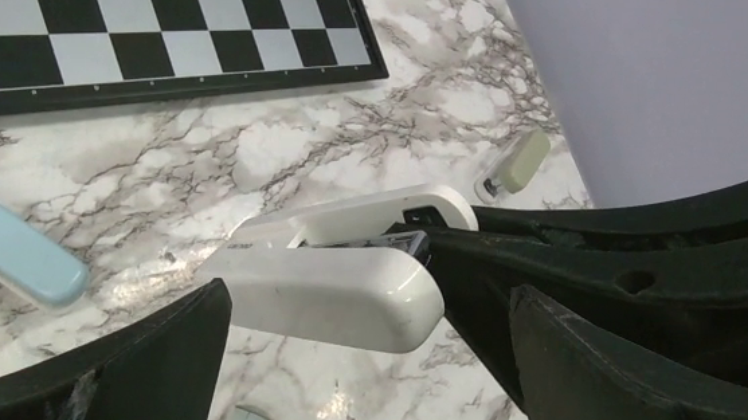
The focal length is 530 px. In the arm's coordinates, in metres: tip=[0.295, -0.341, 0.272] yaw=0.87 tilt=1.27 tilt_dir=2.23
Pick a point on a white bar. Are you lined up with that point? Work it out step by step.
White bar: at (326, 297)
Spot straight below the gripper: (367, 295)
Offset right in the picture ~ -0.008 m
Offset up in the picture ~ 0.000 m
Picture right, in the arm's axes = (cos(yaw), sin(yaw)) = (cos(0.87), sin(0.87)) = (0.645, 0.764)
Picture up, in the arm's axes = (-sin(yaw), cos(yaw)) = (-0.764, 0.645)
Move = offset right * picture right + offset up * picture up = -0.008 * (0.645, 0.764) + 0.000 * (-0.764, 0.645) = (-0.005, -0.006) m
Target = tip + move = (0.295, -0.341) + (-0.005, -0.006) = (0.290, -0.347) m
Length of the move = sqrt((-0.005)**2 + (-0.006)**2) = 0.008 m
Lined up (within 0.02 m)? 0.008 < 0.02, so yes
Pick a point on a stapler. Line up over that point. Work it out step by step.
Stapler: at (11, 256)
Spot straight below the gripper: (367, 295)
Offset right in the picture ~ -0.096 m
Offset up in the picture ~ 0.045 m
Picture right, in the arm's axes = (cos(yaw), sin(yaw)) = (cos(0.87), sin(0.87)) = (0.645, 0.764)
Picture up, in the arm's axes = (-sin(yaw), cos(yaw)) = (-0.764, 0.645)
Move = offset right * picture right + offset up * picture up = -0.096 * (0.645, 0.764) + 0.045 * (-0.764, 0.645) = (-0.096, -0.044) m
Target = tip + move = (0.295, -0.341) + (-0.096, -0.044) = (0.199, -0.385) m
Length of the move = sqrt((-0.096)**2 + (-0.044)**2) = 0.106 m
Already lined up (within 0.02 m)? 0.106 >= 0.02, so no
